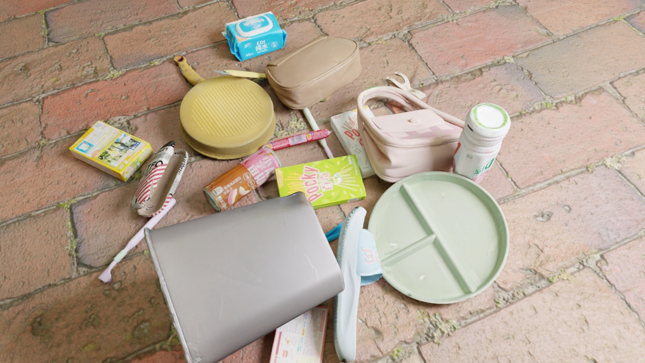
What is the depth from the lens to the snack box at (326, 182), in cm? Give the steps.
Edges: (278, 192), (361, 176)
Actual span across the view ≈ 15.7 cm
Span in pixels = √((361 − 278)² + (192 − 176)²) = 85 px
Focal length ≈ 460 px
Depth = focal length × actual span / span in pixels = 460 × 15.7 / 85 = 85.0 cm
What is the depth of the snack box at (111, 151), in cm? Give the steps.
Edges: (82, 135), (141, 164)
Actual span across the view ≈ 13.3 cm
Span in pixels = √((141 − 82)² + (164 − 135)²) = 66 px
Depth = focal length × actual span / span in pixels = 460 × 13.3 / 66 = 92.7 cm
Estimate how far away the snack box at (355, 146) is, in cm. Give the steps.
Edges: (348, 110), (370, 176)
Actual span across the view ≈ 13.9 cm
Span in pixels = √((370 − 348)² + (176 − 110)²) = 70 px
Depth = focal length × actual span / span in pixels = 460 × 13.9 / 70 = 91.3 cm
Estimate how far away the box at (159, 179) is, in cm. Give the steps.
Edges: (175, 142), (140, 215)
Actual span across the view ≈ 15.5 cm
Span in pixels = √((175 − 140)² + (215 − 142)²) = 81 px
Depth = focal length × actual span / span in pixels = 460 × 15.5 / 81 = 88.0 cm
